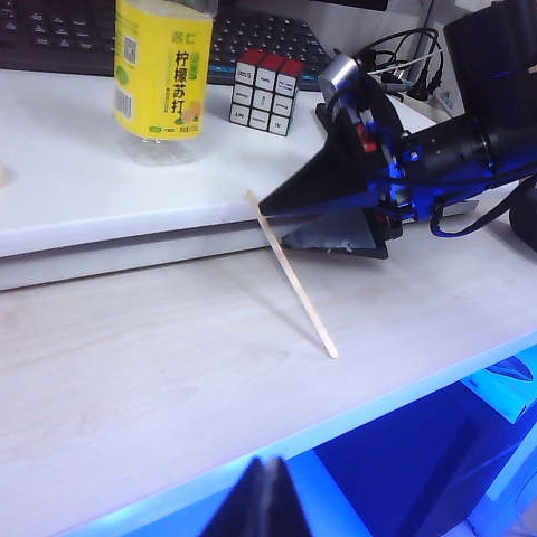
Query: Determine how far the end effector tips are from the bottle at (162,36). Answer in a sentence.
Result: From the end effector fingertips to the bottle it is 31.5 cm.
